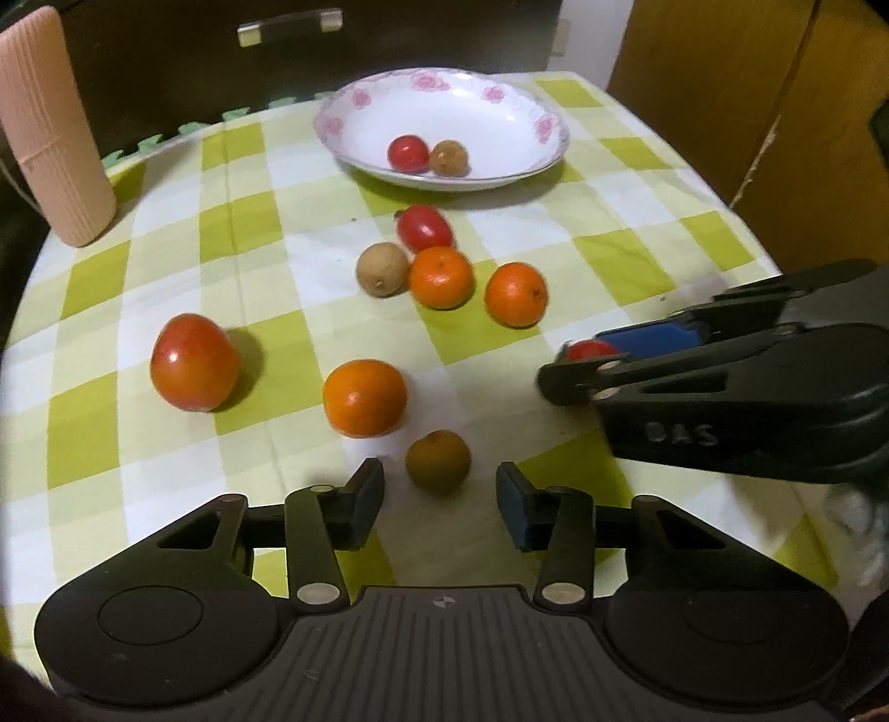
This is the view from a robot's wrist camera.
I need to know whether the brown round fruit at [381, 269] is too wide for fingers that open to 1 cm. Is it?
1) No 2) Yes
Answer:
2)
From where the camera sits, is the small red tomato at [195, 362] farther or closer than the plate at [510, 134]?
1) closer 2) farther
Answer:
1)
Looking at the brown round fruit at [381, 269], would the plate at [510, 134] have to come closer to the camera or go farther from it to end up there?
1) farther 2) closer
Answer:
2)
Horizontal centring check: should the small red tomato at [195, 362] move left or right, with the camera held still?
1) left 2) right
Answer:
2)
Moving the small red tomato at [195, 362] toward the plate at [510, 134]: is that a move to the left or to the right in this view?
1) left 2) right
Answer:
2)
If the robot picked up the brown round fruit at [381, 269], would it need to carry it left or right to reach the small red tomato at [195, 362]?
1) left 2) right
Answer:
1)
